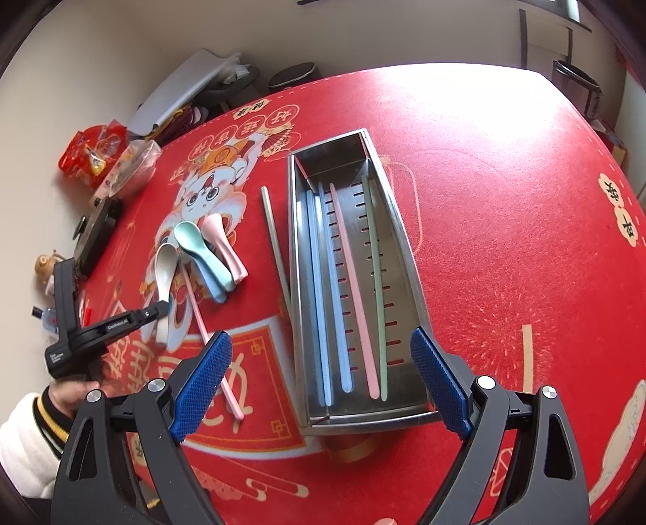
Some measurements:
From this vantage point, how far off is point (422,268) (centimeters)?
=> 20.3 centimeters
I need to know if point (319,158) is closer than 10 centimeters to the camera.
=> No
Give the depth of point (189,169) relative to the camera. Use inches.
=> 17.8 inches
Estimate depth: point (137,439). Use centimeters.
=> 22.6 centimeters
